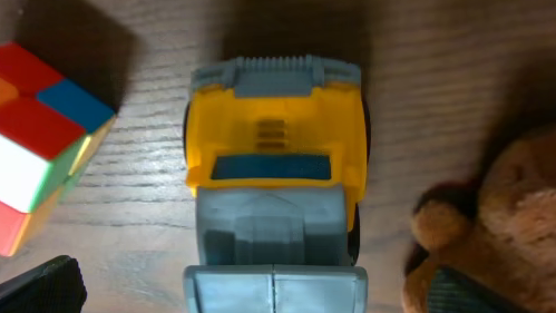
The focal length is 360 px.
Prompt: Depth-wise, which is further back, the surface at 503,291 or the surface at 145,153?
[a] the surface at 145,153
[b] the surface at 503,291
Response: a

Prompt: The surface at 111,10 — depth?
[a] 5 in
[b] 2 in
[c] 23 in
[d] 11 in
Response: a

Prompt: Find the distance between the surface at 392,284 and the camera.
[a] 66 in
[b] 15 in
[c] 32 in
[d] 7 in
Response: d

Prompt: By how much does the camera's distance to the surface at 178,265 exceed its distance to the surface at 372,177? No need to be exact.
Response: 1 in

Prompt: How far back from the lens is the surface at 251,100?
[a] 7 in
[b] 11 in
[c] 3 in
[d] 4 in
Response: d

